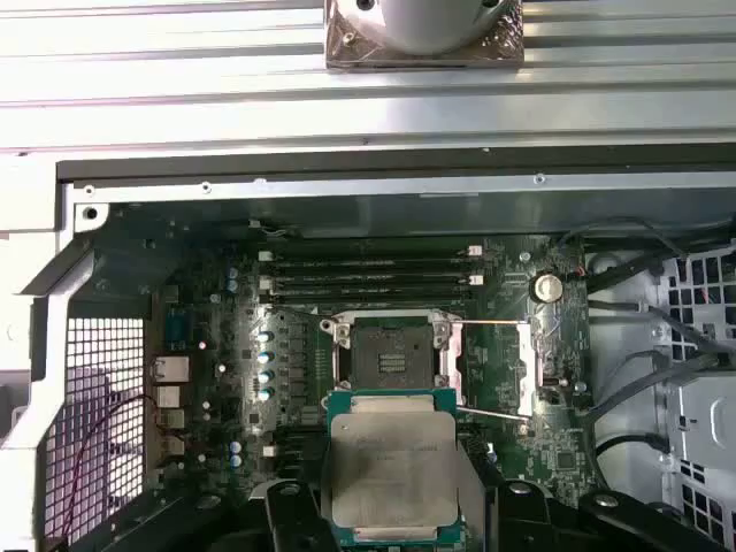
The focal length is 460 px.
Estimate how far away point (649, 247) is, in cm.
34.3
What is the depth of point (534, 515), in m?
0.097
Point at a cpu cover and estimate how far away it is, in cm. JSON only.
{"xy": [524, 369], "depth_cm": 32.7}
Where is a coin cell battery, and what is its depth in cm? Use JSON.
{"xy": [549, 286], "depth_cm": 32.6}
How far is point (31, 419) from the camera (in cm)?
19.6
